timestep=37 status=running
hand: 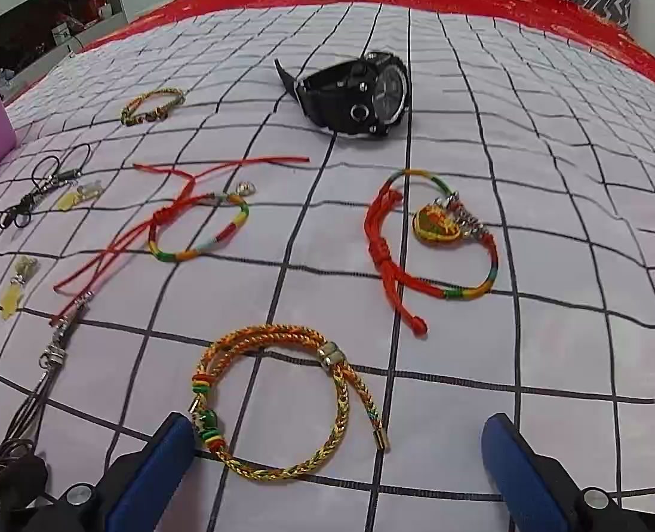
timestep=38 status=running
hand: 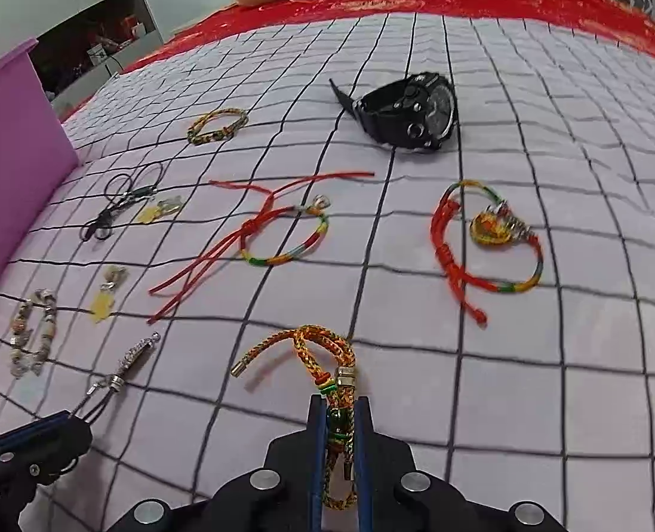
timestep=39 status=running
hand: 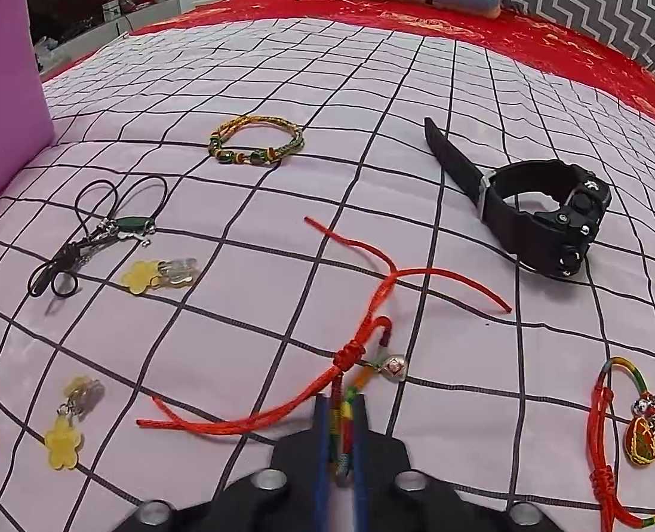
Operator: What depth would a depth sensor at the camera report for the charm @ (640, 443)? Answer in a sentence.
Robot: That's 9 centimetres.
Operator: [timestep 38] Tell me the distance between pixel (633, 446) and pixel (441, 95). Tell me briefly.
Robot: Roughly 23 centimetres in a straight line.
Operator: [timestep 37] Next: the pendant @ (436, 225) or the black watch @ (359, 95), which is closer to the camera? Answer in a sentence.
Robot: It looks like the pendant is nearer.
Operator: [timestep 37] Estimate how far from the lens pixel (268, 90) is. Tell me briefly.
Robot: Depth: 27 centimetres.
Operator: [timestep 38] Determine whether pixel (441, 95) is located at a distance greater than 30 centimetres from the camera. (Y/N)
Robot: N
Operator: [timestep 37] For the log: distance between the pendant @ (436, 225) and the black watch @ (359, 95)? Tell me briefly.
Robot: 9 centimetres
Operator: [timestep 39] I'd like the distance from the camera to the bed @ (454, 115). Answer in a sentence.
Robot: I'd say 27 centimetres.
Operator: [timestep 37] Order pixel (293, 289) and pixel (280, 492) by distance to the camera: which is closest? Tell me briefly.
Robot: Closer: pixel (280, 492)
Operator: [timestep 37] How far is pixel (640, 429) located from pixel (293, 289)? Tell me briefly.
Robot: About 15 centimetres.
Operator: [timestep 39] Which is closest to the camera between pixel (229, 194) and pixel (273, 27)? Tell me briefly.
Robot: Pixel (229, 194), I think.
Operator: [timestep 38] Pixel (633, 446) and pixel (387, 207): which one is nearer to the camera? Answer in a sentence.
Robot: Pixel (633, 446) is in front.
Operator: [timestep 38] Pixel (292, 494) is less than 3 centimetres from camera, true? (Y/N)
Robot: N
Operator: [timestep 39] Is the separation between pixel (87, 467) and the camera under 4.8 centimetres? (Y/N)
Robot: N
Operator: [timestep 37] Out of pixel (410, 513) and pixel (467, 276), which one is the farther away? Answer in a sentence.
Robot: Pixel (467, 276) is the more distant one.
